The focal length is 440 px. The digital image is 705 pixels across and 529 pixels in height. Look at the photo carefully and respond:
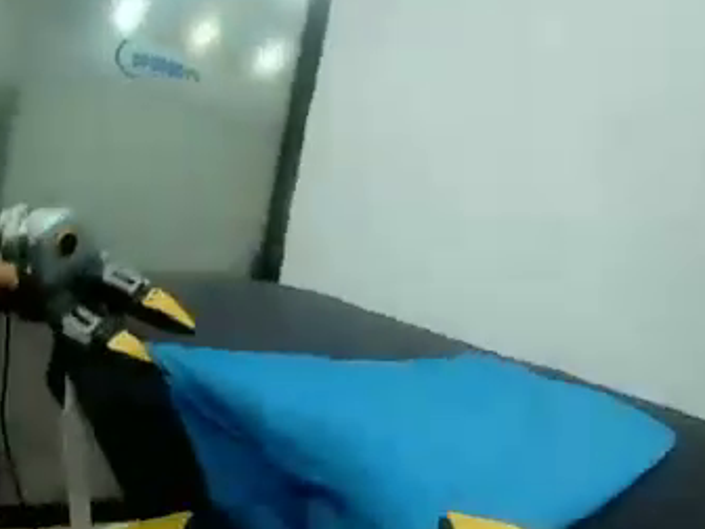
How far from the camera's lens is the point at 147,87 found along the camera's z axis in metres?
0.978

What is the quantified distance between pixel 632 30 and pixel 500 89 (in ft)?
1.049

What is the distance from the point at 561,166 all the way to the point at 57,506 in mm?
1571

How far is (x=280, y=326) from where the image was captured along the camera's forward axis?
24.25 inches

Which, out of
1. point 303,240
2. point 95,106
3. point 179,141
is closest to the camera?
point 95,106

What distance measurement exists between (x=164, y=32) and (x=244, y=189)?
51.1 centimetres

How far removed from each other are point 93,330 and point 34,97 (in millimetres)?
832

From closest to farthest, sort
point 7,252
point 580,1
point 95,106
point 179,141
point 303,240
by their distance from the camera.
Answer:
point 7,252 < point 580,1 < point 95,106 < point 179,141 < point 303,240

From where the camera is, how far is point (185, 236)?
113.6 cm

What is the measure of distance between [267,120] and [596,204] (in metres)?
0.922

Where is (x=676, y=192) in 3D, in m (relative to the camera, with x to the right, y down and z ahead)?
(0.540, -0.137, 0.588)

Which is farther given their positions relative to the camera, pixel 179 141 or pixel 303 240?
pixel 303 240

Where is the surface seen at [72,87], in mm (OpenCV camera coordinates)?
(-654, -447, 846)

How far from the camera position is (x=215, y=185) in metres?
1.169

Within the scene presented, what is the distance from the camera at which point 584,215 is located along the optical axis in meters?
0.711

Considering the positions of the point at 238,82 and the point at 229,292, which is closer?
the point at 229,292

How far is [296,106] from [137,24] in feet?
1.759

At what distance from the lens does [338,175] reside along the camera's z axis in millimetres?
1162

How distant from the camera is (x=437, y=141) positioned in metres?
0.953

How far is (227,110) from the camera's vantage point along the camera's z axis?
45.15 inches

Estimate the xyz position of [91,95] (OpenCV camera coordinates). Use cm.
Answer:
(-61.8, -42.9, 88.4)

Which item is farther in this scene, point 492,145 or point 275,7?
point 275,7

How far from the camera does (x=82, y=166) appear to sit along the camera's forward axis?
35.73 inches
